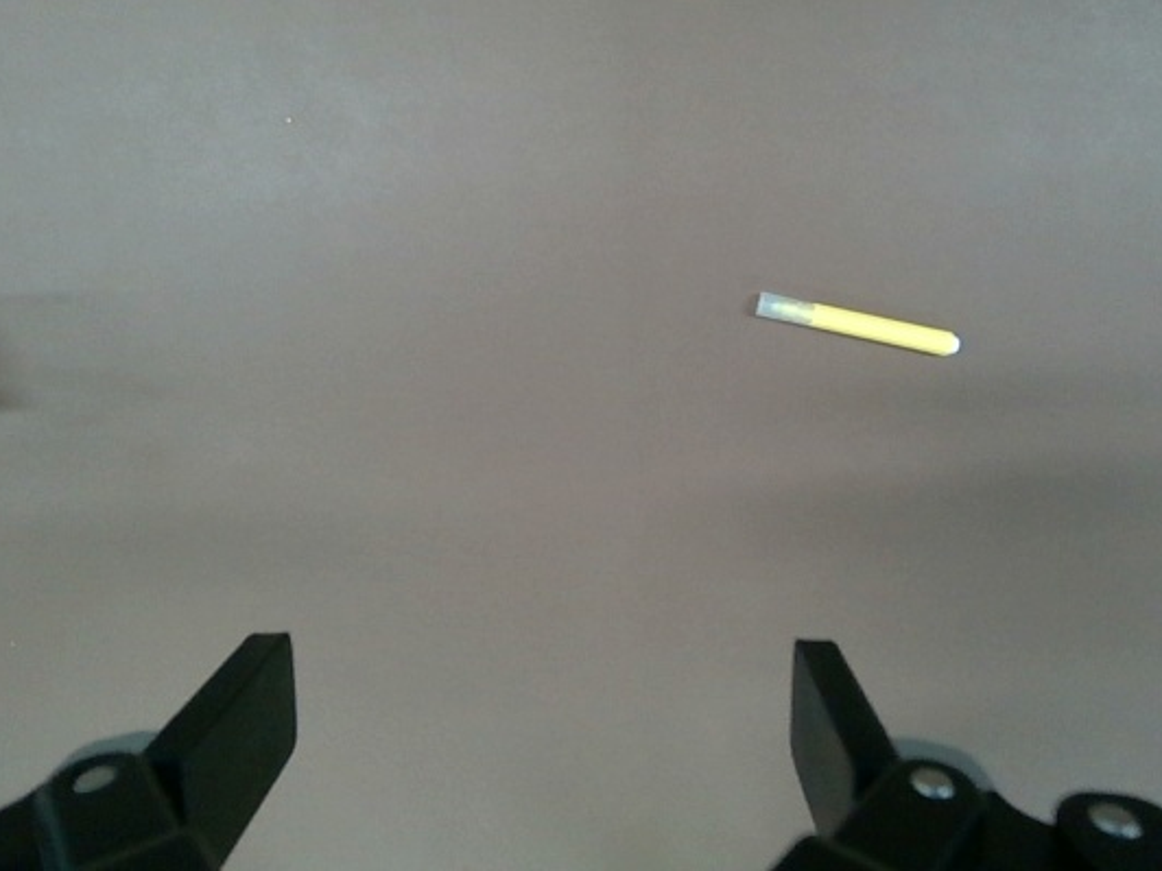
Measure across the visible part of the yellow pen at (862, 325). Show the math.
Real span ~ 14.0 cm
Edge pixels: (751, 301), (960, 347)
Span in the image = sqrt((960 - 751)**2 + (347 - 301)**2) = 214 px
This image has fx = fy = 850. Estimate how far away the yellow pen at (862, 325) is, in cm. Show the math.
Depth = focal length * real span / span in the image = 850 * 14.0 / 214 = 55.6 cm
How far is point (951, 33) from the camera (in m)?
0.527
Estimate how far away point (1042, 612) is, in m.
0.584
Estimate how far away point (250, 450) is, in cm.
58.5
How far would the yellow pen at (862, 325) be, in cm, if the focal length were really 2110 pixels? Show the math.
Depth = focal length * real span / span in the image = 2110 * 14.0 / 214 = 138.0 cm
